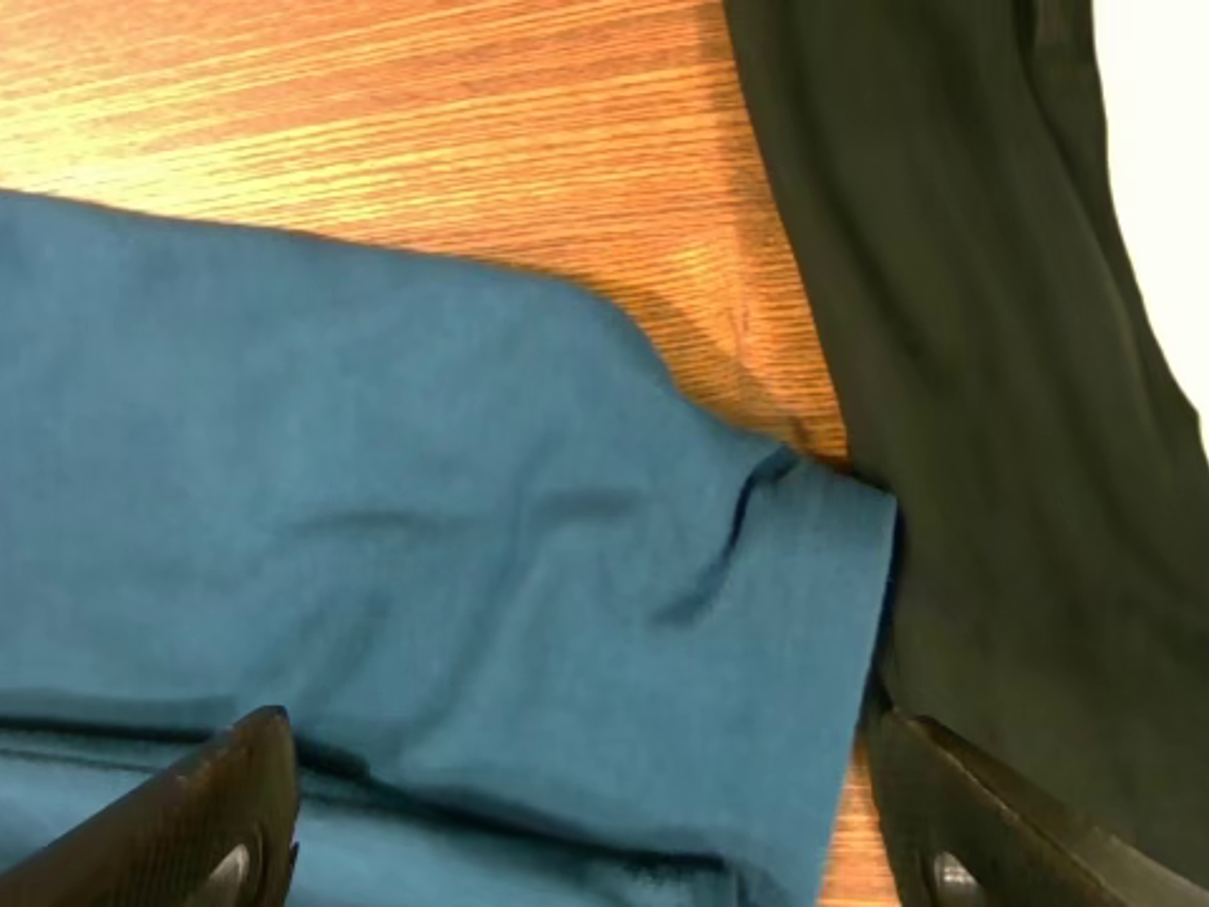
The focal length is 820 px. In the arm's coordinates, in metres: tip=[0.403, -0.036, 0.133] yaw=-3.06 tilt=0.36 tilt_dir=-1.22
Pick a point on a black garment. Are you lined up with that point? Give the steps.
Black garment: at (1096, 643)
Spot straight below the gripper: (656, 531)
Gap right in the picture ≈ 0.116 m
Gap up in the picture ≈ -0.025 m
Picture right, in the arm's axes = (cos(yaw), sin(yaw)) = (cos(-3.06), sin(-3.06)) = (-0.997, -0.082)
Picture up, in the arm's axes = (-sin(yaw), cos(yaw)) = (0.082, -0.997)
Move = gap right × picture right + gap up × picture up = 0.116 × (-0.997, -0.082) + (-0.025) × (0.082, -0.997) = (-0.118, 0.015) m
New position = tip + move = (0.403, -0.036) + (-0.118, 0.015) = (0.285, -0.021) m
Length of the move = √((-0.118)² + 0.015²) = 0.119 m
Lined up (within 0.02 m)? 0.119 ≥ 0.02, so no
